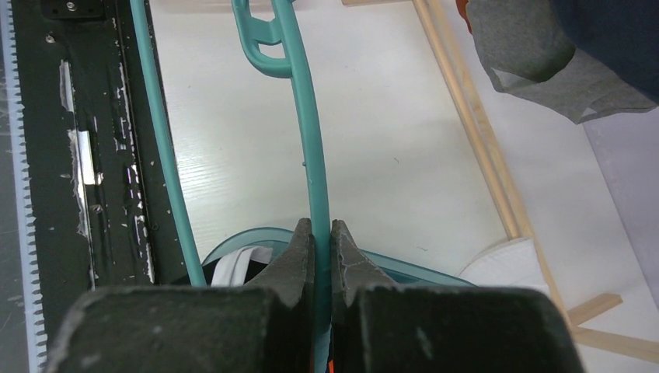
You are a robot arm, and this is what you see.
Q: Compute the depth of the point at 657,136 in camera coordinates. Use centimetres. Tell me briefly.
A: 52 cm or so.
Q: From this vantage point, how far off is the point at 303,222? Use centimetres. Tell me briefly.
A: About 13 cm.
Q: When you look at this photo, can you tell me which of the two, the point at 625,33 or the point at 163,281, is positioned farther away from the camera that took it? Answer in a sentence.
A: The point at 163,281 is further away.
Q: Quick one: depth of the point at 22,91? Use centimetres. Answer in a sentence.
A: Its depth is about 41 cm.
